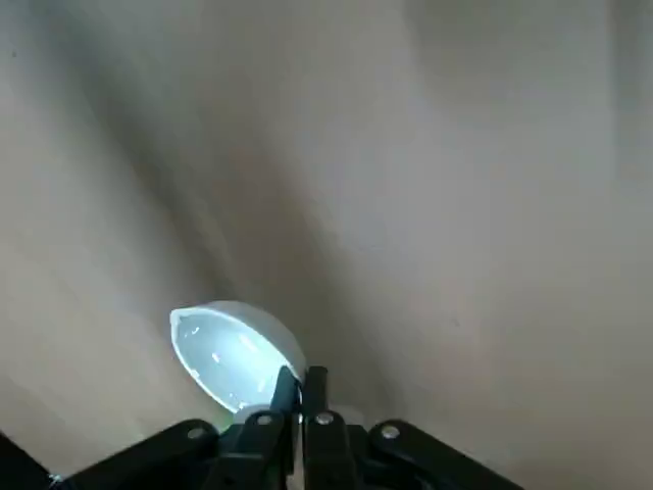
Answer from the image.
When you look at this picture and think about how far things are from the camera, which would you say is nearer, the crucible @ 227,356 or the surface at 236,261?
the crucible @ 227,356

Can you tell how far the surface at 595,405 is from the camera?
36.0 centimetres

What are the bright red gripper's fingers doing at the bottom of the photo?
The gripper is black, not red; its fingers seem to be pinching something.

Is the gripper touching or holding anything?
Yes, it appears to be holding a white, bowl-like object.

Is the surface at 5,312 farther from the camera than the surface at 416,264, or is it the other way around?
the surface at 5,312

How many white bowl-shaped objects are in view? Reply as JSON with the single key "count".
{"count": 1}

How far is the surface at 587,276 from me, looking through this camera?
29.2 centimetres

